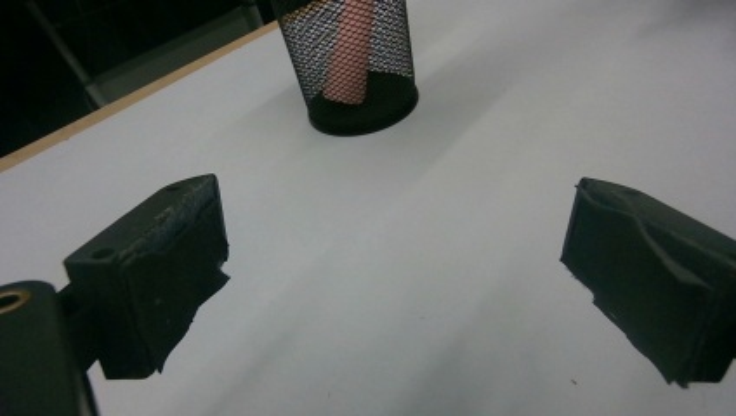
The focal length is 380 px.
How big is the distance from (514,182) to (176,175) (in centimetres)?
22.2

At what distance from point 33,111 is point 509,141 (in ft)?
5.432

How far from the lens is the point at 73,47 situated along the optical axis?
1.302m

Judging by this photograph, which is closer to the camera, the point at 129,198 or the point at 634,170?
the point at 634,170

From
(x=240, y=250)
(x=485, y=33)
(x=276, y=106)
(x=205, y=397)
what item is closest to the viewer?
(x=205, y=397)

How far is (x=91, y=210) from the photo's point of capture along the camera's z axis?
25.2 centimetres

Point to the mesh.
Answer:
(348, 59)

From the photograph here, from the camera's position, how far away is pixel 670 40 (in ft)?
0.897

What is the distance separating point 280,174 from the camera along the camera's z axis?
0.241 m

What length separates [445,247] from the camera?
0.571 feet

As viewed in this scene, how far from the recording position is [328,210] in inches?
8.17

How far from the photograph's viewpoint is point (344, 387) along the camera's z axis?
0.446 ft

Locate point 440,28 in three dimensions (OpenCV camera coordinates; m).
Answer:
(0.070, -0.175, 0.366)

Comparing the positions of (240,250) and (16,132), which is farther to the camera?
(16,132)

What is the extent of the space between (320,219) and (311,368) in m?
0.082

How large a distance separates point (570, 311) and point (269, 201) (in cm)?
16.2

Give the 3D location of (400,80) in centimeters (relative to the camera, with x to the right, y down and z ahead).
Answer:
(2.2, -9.0, 26.5)

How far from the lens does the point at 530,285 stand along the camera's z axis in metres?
0.152
